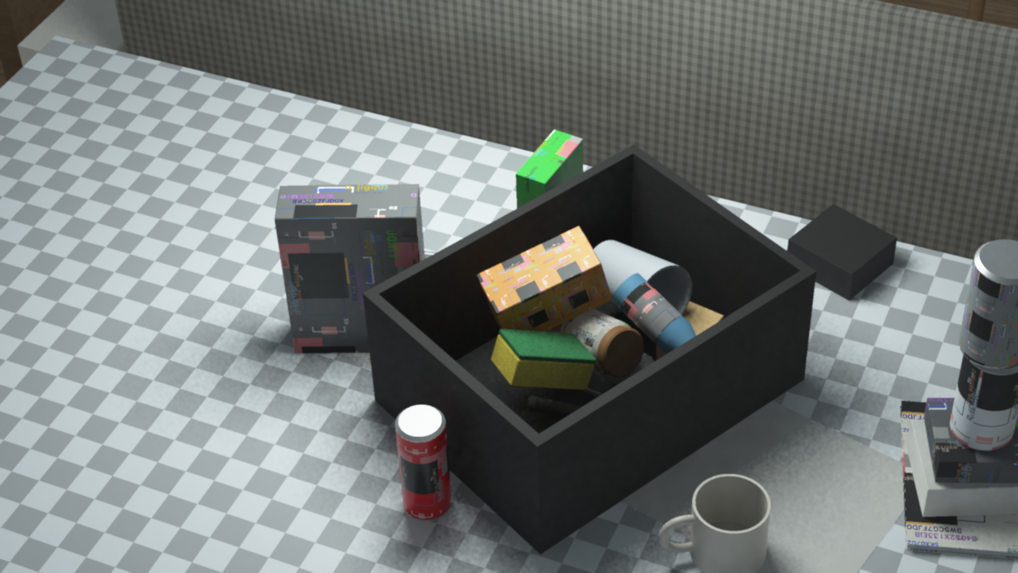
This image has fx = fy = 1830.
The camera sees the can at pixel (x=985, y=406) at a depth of 1.88 m.
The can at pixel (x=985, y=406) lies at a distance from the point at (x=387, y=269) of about 0.68 m.
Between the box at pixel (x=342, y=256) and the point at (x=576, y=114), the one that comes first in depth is the box at pixel (x=342, y=256).
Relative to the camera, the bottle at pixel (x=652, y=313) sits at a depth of 2.02 m.
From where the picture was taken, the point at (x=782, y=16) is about 2.36 m away.
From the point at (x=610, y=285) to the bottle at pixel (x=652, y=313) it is 0.11 m.
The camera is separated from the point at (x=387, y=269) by 2.09 m.
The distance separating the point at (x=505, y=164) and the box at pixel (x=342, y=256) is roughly 0.42 m.
